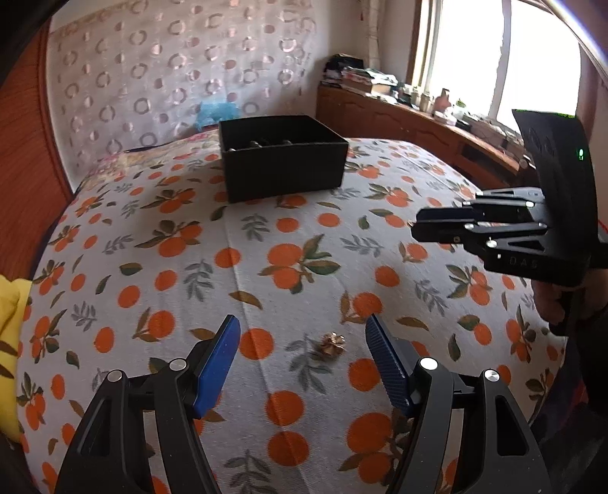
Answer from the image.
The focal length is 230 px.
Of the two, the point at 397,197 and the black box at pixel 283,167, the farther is the point at 397,197.
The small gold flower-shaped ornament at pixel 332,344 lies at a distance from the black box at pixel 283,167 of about 16.6 centimeters.
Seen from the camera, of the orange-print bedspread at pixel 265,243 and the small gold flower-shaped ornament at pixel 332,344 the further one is the orange-print bedspread.
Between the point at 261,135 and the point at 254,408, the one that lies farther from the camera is the point at 261,135.
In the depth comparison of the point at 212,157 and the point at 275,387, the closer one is the point at 275,387.
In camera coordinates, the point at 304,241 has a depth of 19.5 centimeters.
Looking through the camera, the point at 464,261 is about 19.6 centimeters away.
